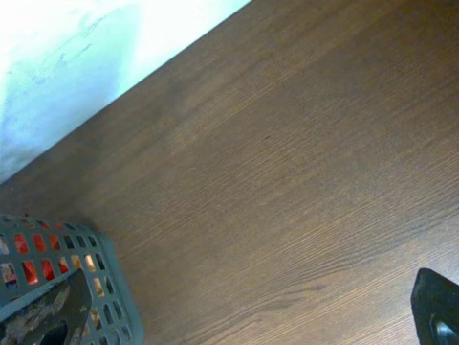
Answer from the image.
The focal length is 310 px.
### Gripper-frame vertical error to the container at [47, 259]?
Down: 173 mm.

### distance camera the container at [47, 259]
Roughly 361 mm.

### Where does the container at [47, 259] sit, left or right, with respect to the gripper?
Left.

